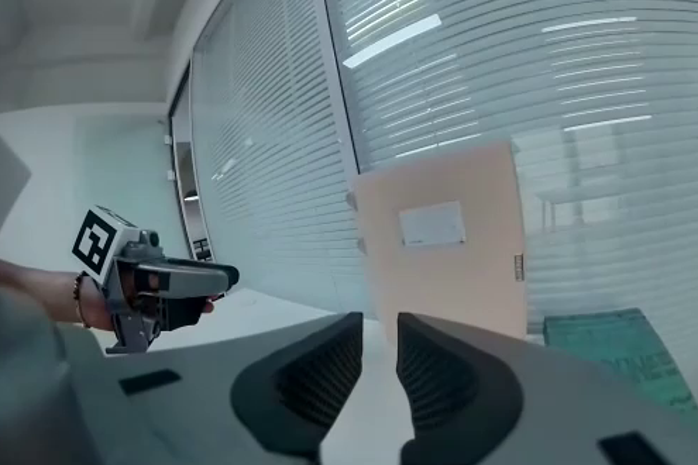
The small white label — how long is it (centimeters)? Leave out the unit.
8.6
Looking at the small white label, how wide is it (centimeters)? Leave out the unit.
5.2
